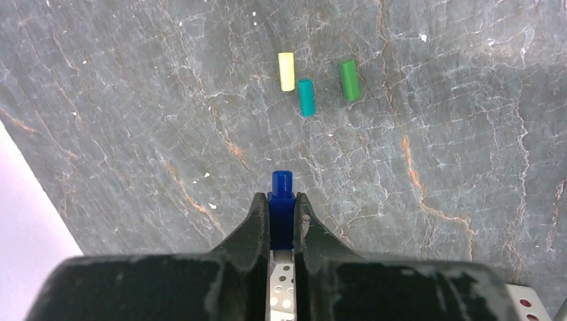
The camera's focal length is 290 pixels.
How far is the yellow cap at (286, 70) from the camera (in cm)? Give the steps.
Real size ≈ 3.2 cm
Opposite edges: (285, 52), (288, 91)
Size in pixels = √((288 - 285)² + (91 - 52)²) = 39 px
Distance from the camera = focal length · real size / size in pixels = 290 · 3.2 / 39 = 23.8 cm
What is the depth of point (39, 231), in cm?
49.2
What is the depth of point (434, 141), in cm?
24.3
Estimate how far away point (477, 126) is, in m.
0.227
